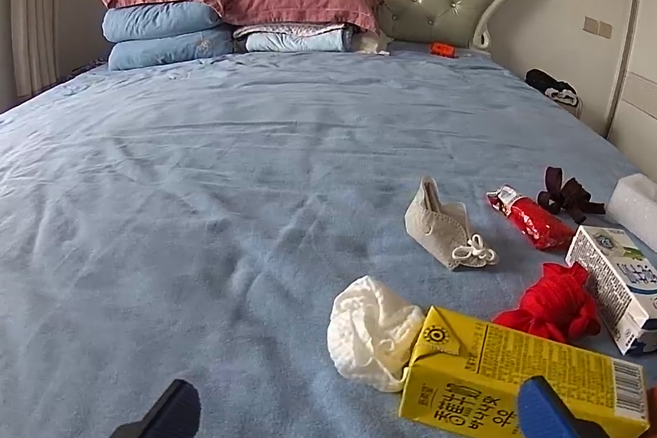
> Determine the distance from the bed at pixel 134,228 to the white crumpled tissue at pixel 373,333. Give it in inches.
10.1 inches
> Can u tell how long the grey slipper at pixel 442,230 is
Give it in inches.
3.1 inches
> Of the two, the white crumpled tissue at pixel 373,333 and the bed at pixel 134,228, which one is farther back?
The bed
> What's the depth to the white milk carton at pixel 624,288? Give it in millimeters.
228 millimeters
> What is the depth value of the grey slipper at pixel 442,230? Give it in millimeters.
293 millimeters
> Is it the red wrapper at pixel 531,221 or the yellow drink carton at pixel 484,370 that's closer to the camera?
The yellow drink carton
